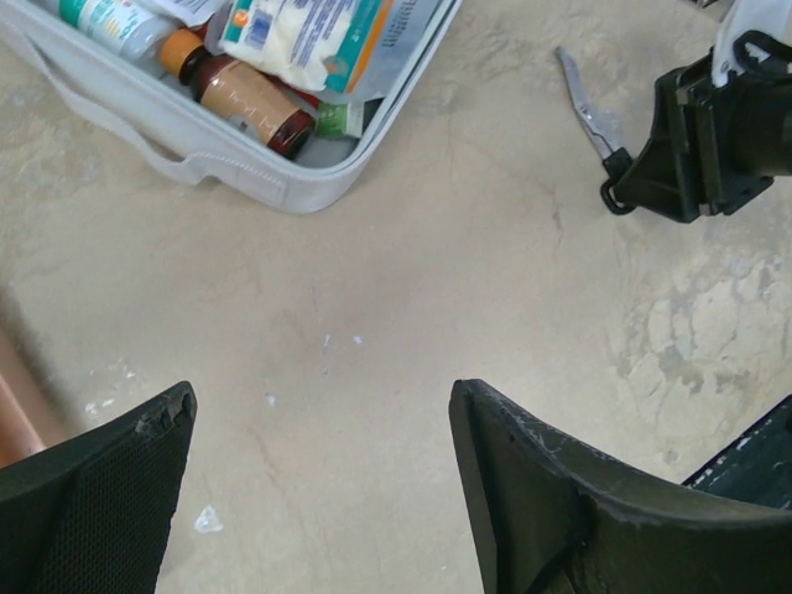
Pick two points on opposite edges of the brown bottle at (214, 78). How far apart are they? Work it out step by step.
Real size ≈ 10.3 cm
Edge pixels: (162, 46), (308, 137)
Size in the image = √((308 − 162)² + (137 − 46)²) = 172 px
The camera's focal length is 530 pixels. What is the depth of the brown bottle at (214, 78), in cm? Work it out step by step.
Depth = focal length × real size ÷ size in the image = 530 × 10.3 ÷ 172 = 31.7 cm
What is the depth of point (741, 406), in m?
0.44
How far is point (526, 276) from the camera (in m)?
0.41
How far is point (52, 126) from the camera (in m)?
0.34
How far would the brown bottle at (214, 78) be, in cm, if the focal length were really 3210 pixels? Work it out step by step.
Depth = focal length × real size ÷ size in the image = 3210 × 10.3 ÷ 172 = 192.2 cm
